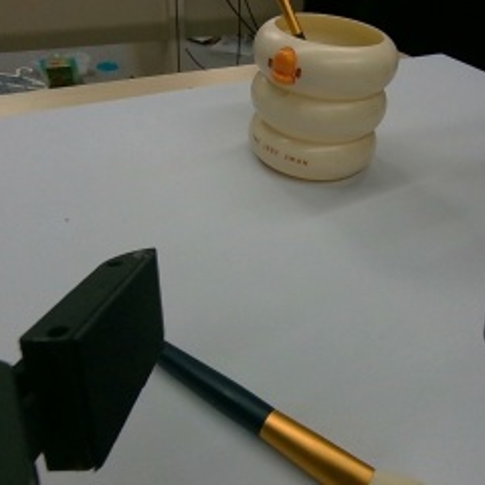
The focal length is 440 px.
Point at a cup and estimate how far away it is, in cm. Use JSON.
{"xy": [326, 73], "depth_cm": 27.6}
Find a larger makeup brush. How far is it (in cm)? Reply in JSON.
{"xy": [328, 463], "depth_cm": 16.6}
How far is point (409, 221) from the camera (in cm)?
31.3
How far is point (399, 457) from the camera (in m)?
0.182
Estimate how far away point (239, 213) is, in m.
0.298
